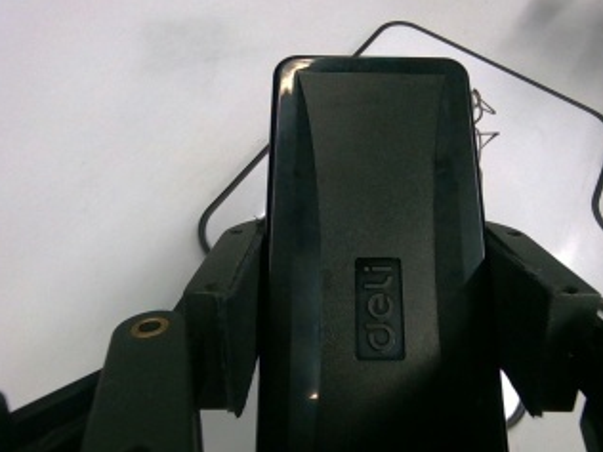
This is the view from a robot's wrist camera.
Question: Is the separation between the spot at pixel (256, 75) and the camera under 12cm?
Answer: no

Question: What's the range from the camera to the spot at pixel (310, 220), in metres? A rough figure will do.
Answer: 0.08

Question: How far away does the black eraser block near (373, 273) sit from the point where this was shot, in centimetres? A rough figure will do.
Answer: 8

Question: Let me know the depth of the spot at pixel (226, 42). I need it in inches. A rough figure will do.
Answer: 10

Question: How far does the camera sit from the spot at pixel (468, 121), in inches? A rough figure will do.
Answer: 3

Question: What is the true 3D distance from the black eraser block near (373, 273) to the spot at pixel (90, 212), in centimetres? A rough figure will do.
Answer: 17

